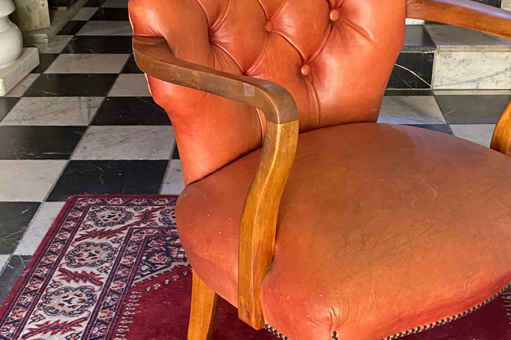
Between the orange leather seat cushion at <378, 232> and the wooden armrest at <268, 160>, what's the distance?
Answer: 0.6 ft
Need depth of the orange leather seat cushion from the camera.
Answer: 5.8 ft
